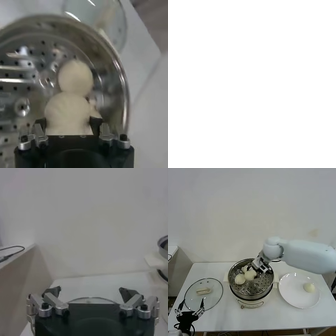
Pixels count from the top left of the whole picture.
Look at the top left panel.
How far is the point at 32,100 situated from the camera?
0.279 meters

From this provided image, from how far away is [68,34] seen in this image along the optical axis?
30.6 centimetres

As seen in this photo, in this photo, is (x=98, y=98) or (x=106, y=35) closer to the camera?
(x=98, y=98)

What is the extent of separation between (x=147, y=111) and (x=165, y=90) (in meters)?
0.104

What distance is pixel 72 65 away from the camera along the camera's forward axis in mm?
301

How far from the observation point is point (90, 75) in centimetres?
31.6

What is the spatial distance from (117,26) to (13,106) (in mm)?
502

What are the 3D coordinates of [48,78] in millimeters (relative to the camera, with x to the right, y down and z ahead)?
(-72, -11, 300)

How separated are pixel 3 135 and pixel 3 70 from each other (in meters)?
0.116

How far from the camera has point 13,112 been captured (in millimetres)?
257

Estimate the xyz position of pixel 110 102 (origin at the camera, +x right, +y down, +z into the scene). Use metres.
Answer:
(0.056, 0.040, 0.340)

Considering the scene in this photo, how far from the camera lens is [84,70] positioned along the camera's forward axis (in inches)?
11.98

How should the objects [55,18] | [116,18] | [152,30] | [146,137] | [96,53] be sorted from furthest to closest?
[152,30] → [116,18] → [146,137] → [96,53] → [55,18]

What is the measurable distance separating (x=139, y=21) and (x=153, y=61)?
7.28 inches

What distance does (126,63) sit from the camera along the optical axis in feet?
2.055

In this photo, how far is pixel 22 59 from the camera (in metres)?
0.274

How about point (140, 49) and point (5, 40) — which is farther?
point (140, 49)

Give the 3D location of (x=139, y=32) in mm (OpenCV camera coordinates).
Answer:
(232, -221, 685)

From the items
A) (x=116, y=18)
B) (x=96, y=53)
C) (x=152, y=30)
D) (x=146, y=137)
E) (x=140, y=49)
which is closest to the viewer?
(x=96, y=53)

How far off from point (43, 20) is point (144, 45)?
574 mm

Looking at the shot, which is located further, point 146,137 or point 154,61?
point 154,61

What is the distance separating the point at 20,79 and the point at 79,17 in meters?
0.357

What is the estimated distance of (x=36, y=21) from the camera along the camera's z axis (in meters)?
0.221
